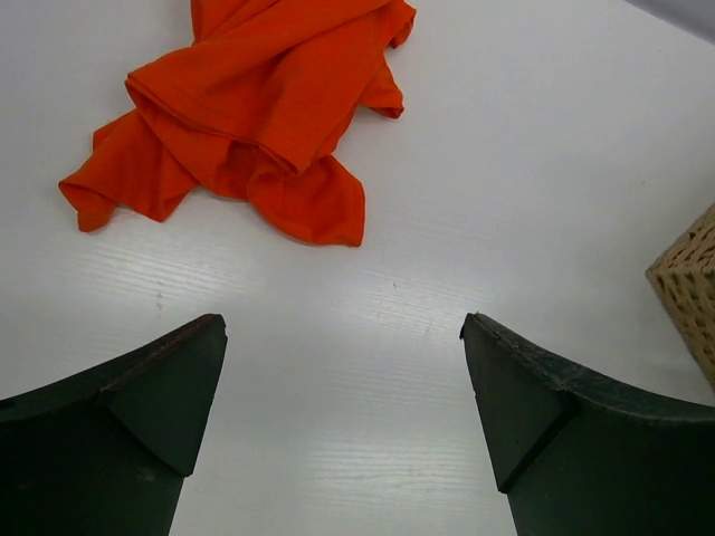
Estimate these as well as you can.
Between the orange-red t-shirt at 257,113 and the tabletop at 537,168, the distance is 267 mm.
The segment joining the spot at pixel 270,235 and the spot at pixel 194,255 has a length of 58 mm.
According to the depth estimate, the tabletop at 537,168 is 417 mm from the camera.
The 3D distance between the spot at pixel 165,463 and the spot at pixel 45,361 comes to 246 mm.
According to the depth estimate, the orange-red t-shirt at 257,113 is 302 mm from the camera.
